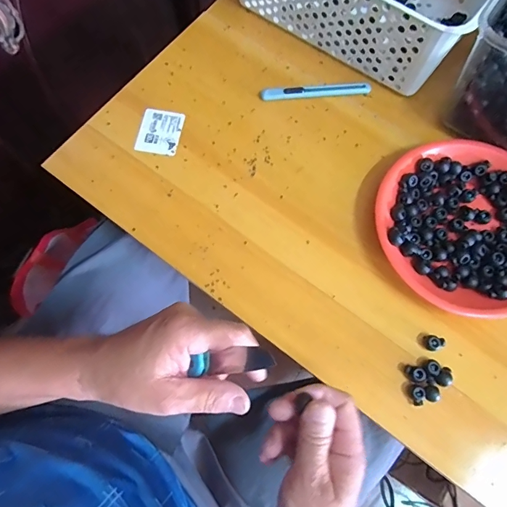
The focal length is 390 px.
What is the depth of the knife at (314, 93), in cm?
48.4
